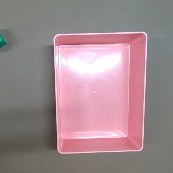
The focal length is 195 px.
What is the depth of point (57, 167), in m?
0.662
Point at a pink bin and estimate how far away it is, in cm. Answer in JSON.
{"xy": [101, 148], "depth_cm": 56.9}
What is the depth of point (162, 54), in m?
0.596
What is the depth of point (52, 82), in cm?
61.2
